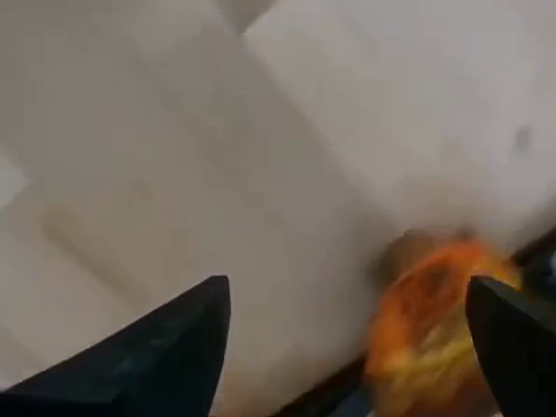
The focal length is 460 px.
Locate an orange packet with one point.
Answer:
(427, 335)

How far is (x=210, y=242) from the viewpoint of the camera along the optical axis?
0.874ft

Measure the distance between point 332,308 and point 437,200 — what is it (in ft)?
0.292

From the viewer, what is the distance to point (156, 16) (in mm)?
230

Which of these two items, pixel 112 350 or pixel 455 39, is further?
pixel 455 39

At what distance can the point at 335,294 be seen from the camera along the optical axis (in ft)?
0.883

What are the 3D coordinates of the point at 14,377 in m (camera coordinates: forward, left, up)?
(0.313, 0.174, -0.112)

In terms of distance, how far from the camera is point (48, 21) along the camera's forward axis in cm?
23.6

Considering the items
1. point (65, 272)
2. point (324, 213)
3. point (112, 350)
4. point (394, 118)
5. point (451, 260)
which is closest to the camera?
point (112, 350)

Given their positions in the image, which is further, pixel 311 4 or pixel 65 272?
pixel 65 272

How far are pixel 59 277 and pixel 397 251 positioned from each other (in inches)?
7.95

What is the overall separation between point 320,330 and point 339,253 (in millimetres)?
53

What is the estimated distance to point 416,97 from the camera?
0.750ft

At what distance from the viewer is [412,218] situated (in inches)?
9.81

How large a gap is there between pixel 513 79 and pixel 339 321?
165 millimetres

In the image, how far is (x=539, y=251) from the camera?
0.239m

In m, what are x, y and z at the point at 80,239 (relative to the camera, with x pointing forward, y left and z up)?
(0.274, 0.114, -0.019)

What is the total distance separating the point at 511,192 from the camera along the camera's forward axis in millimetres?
238
